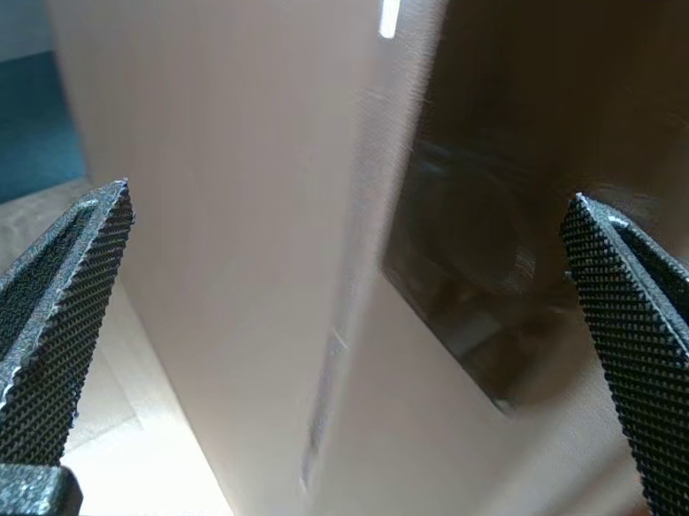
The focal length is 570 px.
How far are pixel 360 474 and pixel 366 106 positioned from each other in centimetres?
24.2

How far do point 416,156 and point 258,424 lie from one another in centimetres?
42.9

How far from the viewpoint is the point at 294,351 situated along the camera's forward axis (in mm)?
381

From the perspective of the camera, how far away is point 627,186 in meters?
0.131

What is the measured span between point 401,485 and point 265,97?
0.215 meters

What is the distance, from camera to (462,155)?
162 mm

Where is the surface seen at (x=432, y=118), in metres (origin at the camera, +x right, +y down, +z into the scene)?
(0.025, -0.041, 0.169)

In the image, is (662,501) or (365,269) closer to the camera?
(662,501)

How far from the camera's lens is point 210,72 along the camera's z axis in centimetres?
33.0

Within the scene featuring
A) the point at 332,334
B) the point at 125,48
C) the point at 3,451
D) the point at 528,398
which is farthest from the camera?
the point at 125,48

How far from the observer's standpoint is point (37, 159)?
4.721ft

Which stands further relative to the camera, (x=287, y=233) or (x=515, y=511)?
(x=287, y=233)

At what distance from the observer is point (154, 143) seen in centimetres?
52.5

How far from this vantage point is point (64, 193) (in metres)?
1.352

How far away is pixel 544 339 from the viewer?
16.4 centimetres

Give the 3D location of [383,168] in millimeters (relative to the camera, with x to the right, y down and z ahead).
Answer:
(14, -34, 215)

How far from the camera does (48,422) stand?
3.01 inches

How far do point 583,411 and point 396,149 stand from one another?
102 millimetres

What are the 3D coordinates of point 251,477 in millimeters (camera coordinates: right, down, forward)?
(-111, 257, 671)

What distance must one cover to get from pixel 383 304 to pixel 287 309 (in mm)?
124

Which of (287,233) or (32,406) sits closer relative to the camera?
(32,406)

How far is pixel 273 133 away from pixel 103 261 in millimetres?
199

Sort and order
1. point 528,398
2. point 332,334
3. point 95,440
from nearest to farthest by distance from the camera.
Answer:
1. point 528,398
2. point 332,334
3. point 95,440
